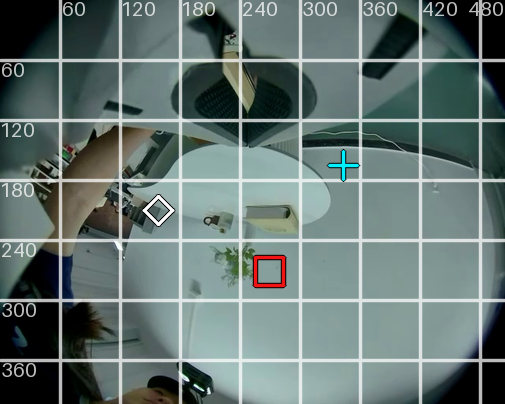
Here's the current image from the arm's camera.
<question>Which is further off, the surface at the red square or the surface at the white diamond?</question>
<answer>surface at the white diamond</answer>
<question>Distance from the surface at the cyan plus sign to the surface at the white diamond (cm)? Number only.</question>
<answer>197.5</answer>
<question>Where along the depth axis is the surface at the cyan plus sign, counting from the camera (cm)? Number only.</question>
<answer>68.2</answer>
